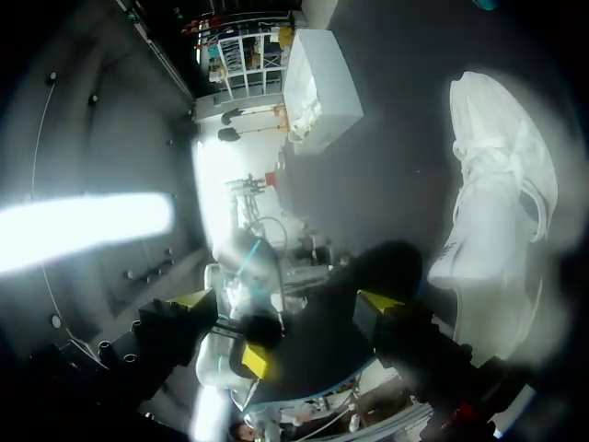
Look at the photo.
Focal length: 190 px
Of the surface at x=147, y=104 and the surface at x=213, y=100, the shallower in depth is the surface at x=147, y=104.
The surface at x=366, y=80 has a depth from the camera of 0.3 meters.
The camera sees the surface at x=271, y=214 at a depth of 4.5 meters.
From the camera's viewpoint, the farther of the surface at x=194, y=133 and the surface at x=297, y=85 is the surface at x=194, y=133.
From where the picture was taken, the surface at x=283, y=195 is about 2.4 meters away.
